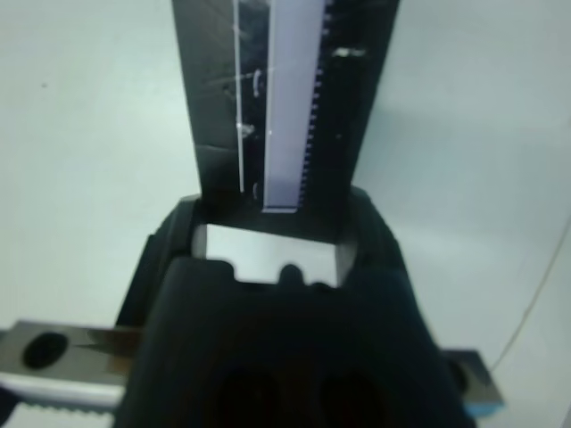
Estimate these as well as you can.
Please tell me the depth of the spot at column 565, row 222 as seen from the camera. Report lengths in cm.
17.8 centimeters

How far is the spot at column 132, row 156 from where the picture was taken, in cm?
19.9 centimeters

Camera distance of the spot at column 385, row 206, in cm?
18.9 centimeters

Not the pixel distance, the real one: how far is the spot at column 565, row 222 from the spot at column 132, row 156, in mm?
317 millimeters

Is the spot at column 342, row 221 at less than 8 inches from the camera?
yes

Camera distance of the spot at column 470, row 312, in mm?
188 millimeters

